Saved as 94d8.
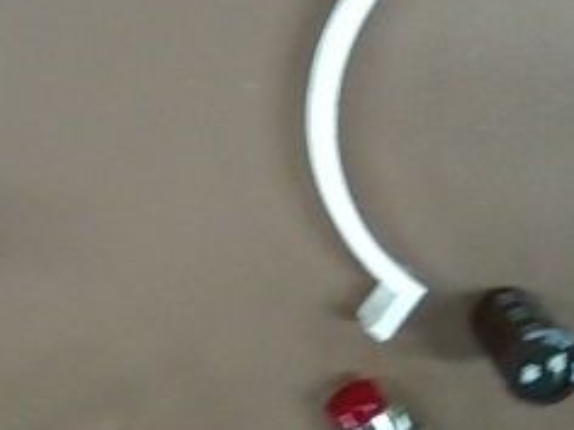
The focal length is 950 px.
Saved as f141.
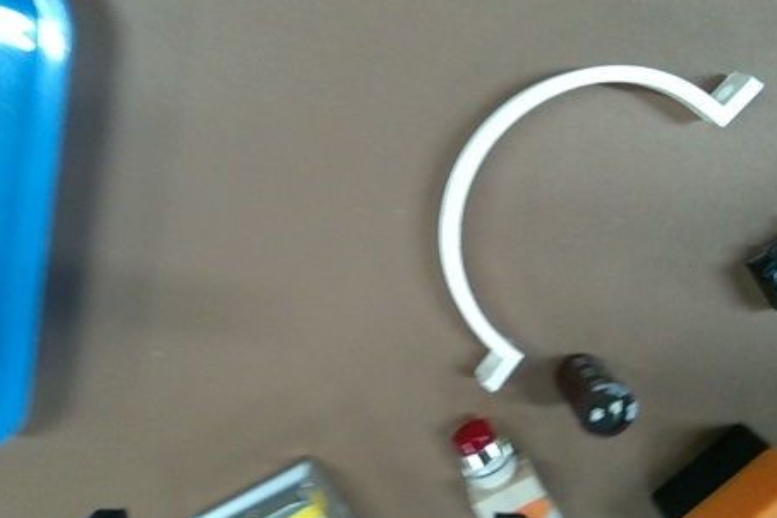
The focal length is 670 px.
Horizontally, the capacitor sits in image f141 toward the right.
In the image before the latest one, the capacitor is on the right.
